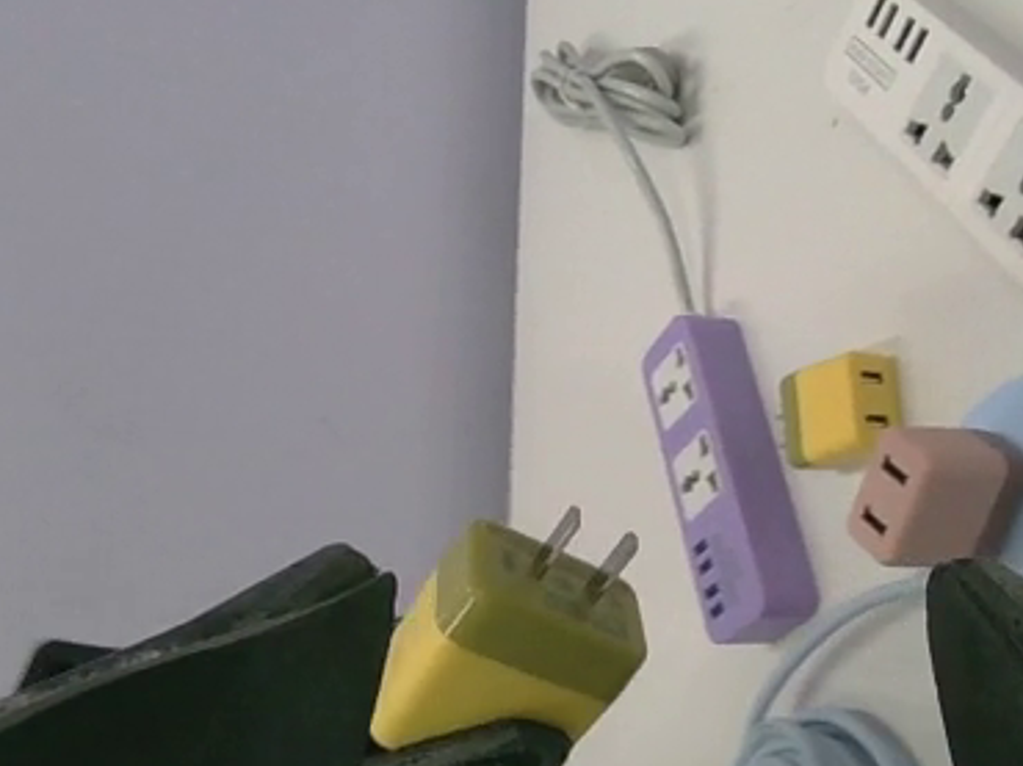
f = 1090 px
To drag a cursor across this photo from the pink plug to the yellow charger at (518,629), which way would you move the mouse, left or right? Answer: left
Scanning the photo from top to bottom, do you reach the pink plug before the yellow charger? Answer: yes
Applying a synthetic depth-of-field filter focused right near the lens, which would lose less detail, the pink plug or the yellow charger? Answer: the yellow charger
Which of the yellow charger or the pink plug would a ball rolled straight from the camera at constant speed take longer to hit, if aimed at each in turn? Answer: the pink plug
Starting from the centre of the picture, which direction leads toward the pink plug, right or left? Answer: right
